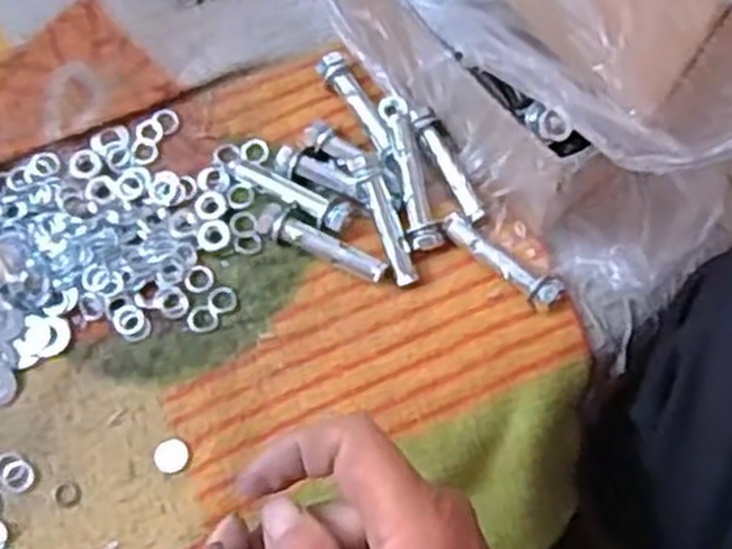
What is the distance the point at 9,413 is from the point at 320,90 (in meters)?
0.19

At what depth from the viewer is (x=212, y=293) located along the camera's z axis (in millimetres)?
402

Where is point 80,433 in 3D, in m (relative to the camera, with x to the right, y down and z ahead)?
(-0.114, 0.063, 0.386)

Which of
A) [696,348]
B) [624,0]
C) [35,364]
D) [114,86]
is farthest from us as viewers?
[114,86]

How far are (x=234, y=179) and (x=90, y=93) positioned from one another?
0.255 feet

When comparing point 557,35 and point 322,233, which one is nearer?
point 557,35

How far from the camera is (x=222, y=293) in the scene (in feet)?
1.32

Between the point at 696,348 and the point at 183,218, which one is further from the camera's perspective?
the point at 183,218

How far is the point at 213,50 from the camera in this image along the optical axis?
43.8cm

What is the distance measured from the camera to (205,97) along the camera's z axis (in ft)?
1.42

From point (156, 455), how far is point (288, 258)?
3.80 inches

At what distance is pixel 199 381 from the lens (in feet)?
1.28

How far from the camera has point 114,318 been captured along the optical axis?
0.40 metres

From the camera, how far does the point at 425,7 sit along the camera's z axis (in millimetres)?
307

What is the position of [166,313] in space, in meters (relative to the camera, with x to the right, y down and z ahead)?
(-0.082, 0.016, 0.397)

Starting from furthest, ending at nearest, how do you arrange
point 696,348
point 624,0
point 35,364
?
1. point 35,364
2. point 696,348
3. point 624,0

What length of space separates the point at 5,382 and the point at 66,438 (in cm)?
3.4

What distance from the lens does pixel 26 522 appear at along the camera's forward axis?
0.37 meters

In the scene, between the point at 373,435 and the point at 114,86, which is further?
the point at 114,86

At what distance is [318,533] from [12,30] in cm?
27.8

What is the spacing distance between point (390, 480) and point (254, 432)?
100 mm

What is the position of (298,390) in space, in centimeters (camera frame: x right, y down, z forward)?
(-2.7, 4.7, 38.8)

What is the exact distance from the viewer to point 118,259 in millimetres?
400
